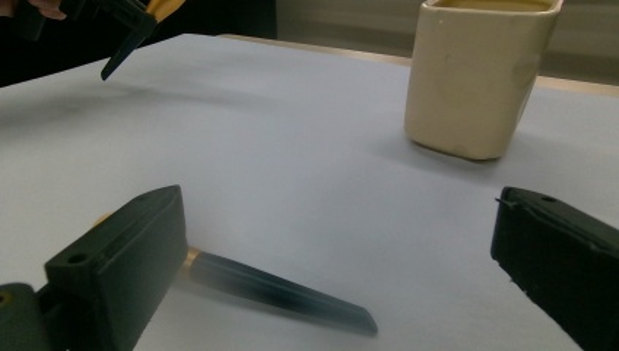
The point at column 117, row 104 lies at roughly thirty-eight centimetres from the camera.
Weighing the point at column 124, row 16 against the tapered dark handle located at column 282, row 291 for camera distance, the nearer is the tapered dark handle located at column 282, row 291.
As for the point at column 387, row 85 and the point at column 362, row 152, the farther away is the point at column 387, row 85.
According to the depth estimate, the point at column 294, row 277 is eighteen centimetres from the camera.
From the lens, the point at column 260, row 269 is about eighteen centimetres away.
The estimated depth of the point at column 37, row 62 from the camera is eighty-eight centimetres.
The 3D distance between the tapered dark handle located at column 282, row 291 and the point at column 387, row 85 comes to thirty centimetres.
